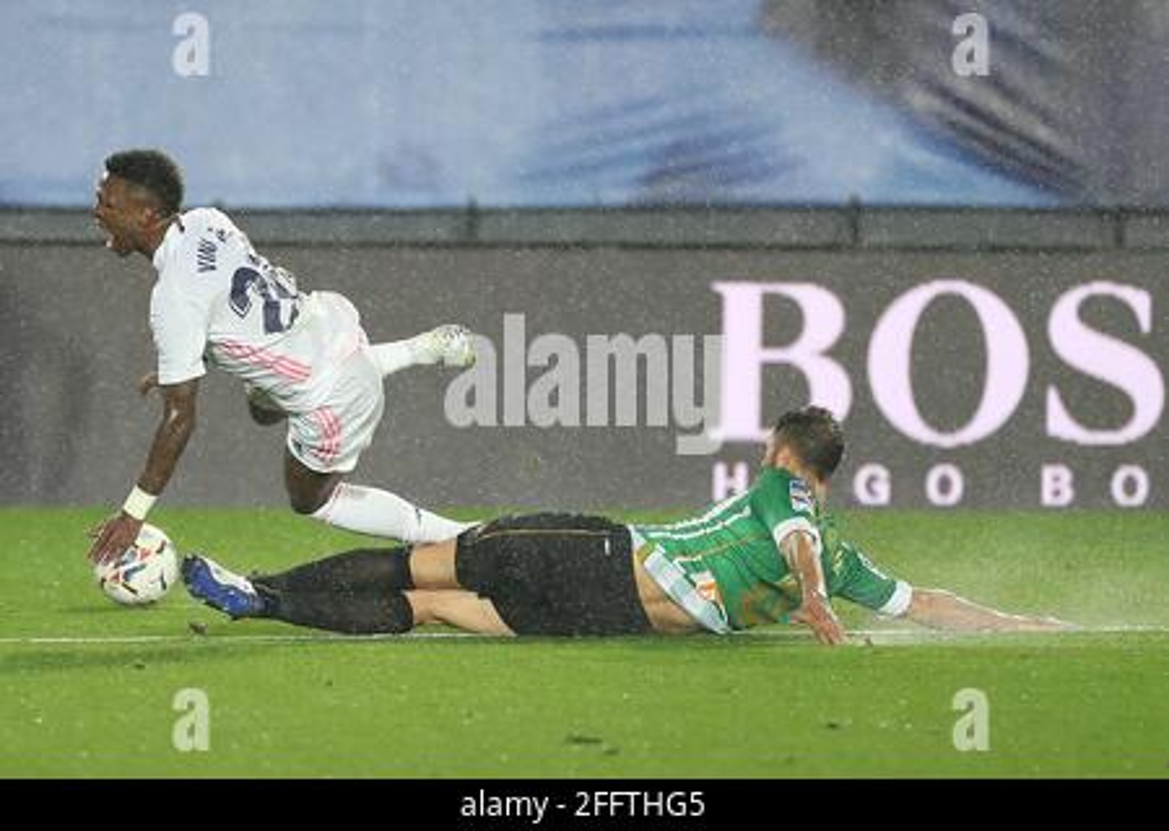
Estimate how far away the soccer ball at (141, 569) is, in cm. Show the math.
Opposite edges: (105, 596), (171, 539)
Real size ~ 29.5 cm
Apparent size = sqrt((171 - 105)**2 + (596 - 539)**2) = 87 px
Focal length ~ 3160 px
Depth = focal length * real size / apparent size = 3160 * 29.5 / 87 = 1071.5 cm
